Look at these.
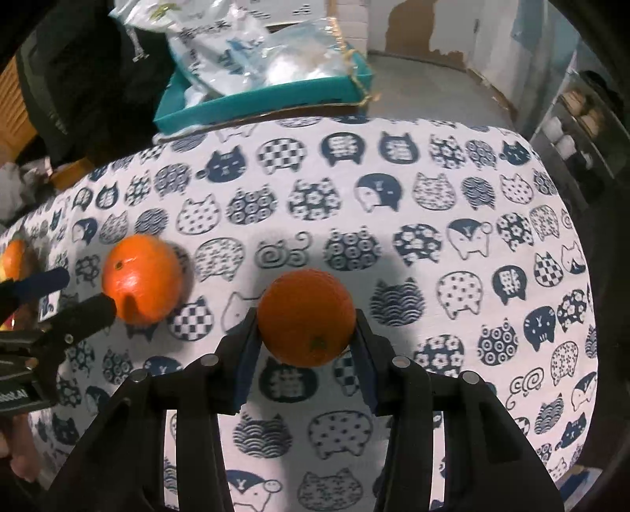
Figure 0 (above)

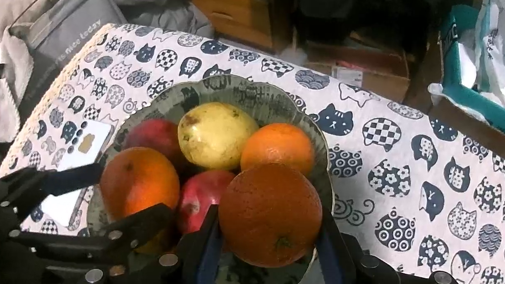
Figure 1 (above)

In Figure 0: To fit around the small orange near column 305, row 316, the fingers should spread 4.1 centimeters.
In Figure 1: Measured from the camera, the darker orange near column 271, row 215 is 8.9 centimeters away.
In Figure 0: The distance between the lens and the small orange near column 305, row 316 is 9.0 centimeters.
